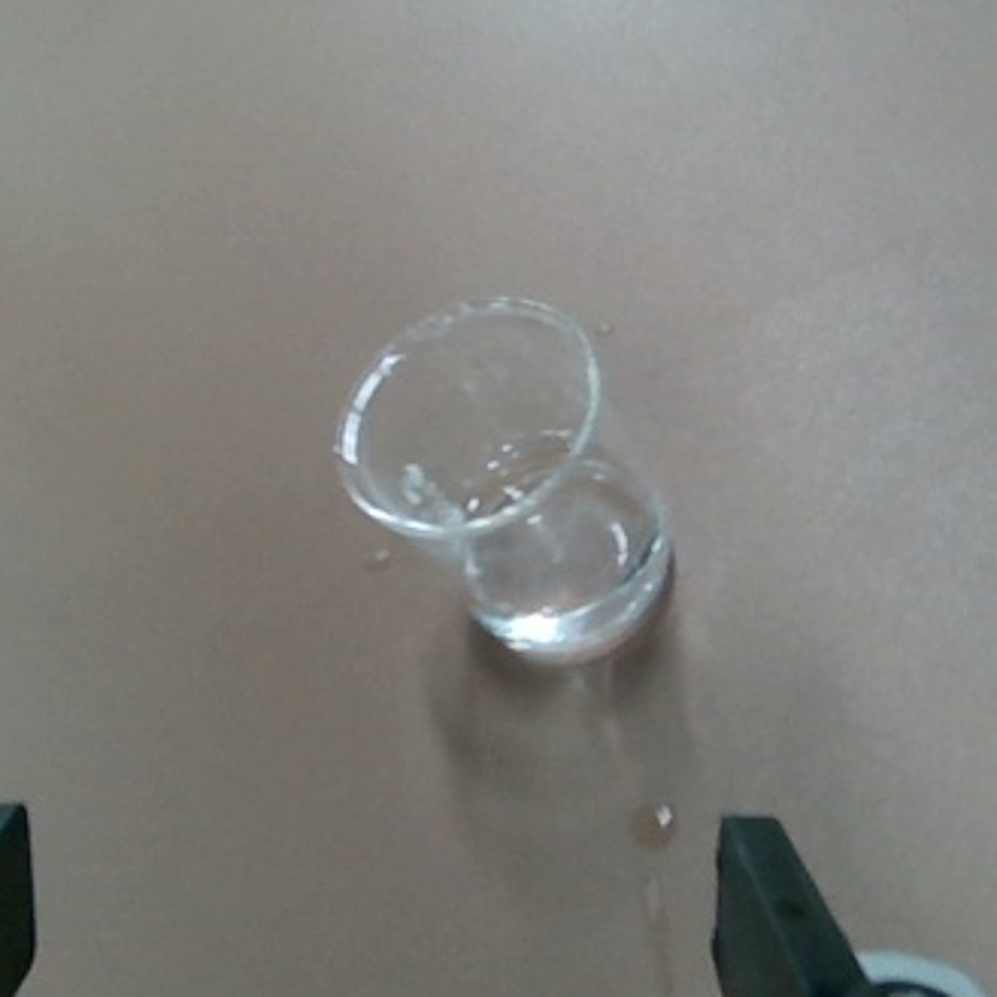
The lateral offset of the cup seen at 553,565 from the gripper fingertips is 30 millimeters to the right.
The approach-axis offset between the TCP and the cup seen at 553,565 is 81 millimeters.
